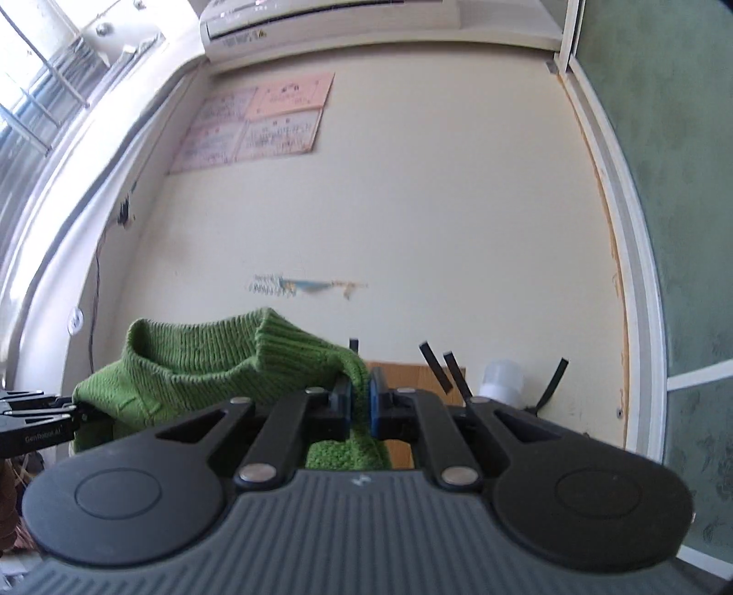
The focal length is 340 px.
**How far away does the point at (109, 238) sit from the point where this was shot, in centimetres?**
Estimated at 69.6 centimetres.

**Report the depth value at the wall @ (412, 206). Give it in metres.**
Roughly 0.656 metres.

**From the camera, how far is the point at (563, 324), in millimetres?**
Around 510 millimetres.

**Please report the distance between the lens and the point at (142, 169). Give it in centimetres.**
The depth is 78.9 centimetres.

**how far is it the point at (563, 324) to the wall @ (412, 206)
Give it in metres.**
Approximately 0.366 metres.

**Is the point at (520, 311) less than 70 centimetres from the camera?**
yes

